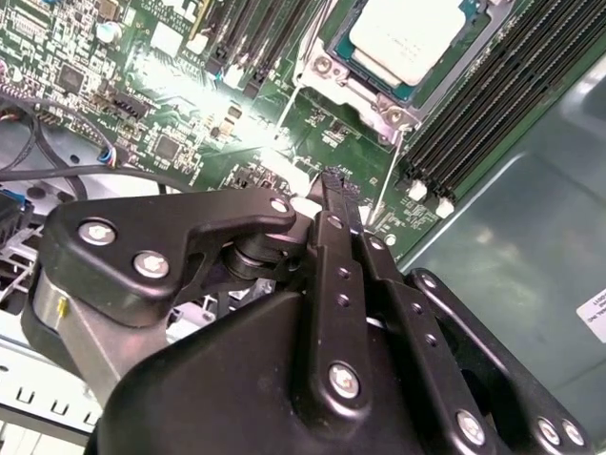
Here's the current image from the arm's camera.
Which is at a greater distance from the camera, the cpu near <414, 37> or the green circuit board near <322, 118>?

The green circuit board is farther.

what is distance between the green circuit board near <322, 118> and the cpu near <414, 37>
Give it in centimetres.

Roughly 6.0 cm.

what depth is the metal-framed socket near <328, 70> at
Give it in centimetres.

Estimated at 18.6 cm.

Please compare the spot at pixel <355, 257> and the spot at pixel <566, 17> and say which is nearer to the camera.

The spot at pixel <355, 257> is closer to the camera.

